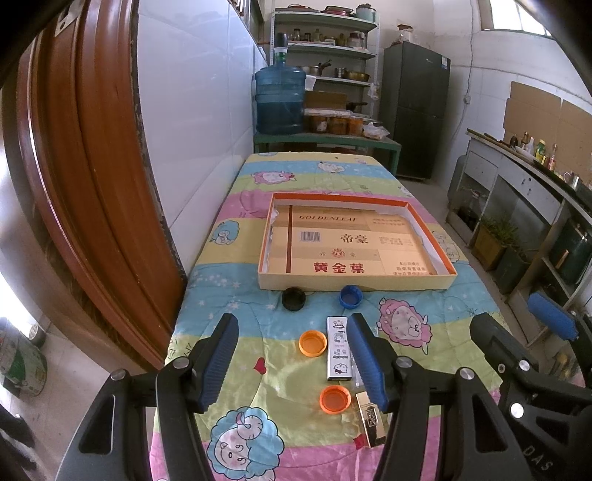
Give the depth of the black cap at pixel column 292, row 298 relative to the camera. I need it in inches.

Roughly 11.3 in.

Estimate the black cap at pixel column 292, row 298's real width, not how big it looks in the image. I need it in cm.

Close to 3.0 cm.

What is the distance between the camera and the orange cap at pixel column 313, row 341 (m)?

The orange cap at pixel column 313, row 341 sits about 0.245 m away.

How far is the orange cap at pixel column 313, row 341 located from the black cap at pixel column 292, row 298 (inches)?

Roughly 2.6 in.

